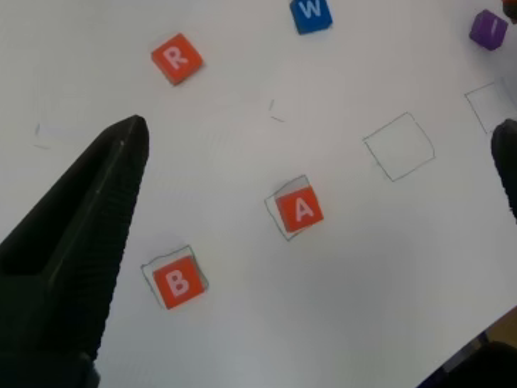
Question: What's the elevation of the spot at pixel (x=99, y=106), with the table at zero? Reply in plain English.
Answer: Its height is 0.0 cm.

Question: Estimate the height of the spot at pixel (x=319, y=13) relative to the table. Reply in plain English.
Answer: Its height is 1.6 cm.

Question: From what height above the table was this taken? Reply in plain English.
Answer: The camera is at 37.3 cm.

